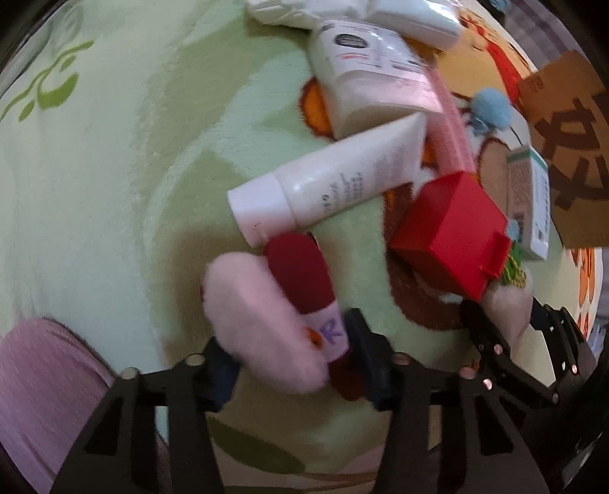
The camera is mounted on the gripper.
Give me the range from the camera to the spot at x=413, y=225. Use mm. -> 109
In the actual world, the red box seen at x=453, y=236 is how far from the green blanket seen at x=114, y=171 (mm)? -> 183
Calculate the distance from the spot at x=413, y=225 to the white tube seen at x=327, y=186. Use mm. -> 49
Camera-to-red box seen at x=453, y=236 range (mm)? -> 87
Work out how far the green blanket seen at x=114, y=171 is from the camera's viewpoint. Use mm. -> 100
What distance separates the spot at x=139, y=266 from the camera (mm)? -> 103
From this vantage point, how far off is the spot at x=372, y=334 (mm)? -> 97
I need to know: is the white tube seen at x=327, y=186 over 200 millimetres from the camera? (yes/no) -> no
